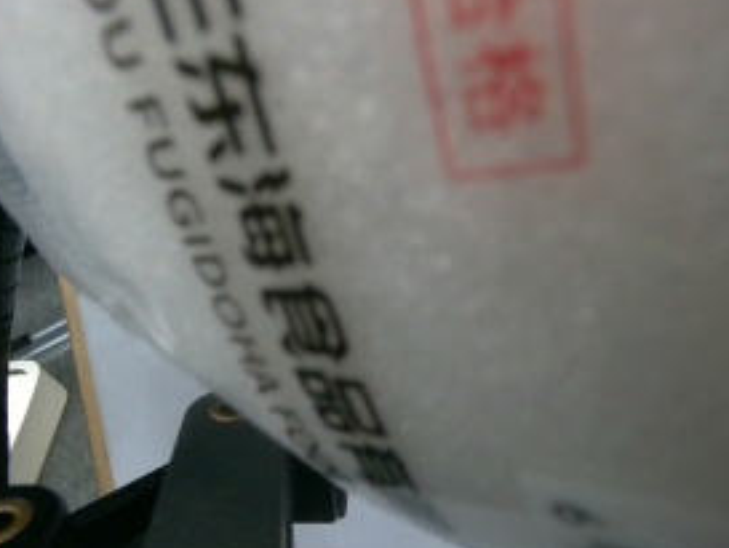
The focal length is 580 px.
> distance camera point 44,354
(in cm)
113.2 cm
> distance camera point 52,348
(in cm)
113.8 cm
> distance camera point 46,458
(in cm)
103.7 cm
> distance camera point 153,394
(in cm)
20.3 cm
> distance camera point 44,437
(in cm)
103.4 cm
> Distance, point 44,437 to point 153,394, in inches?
39.1 in
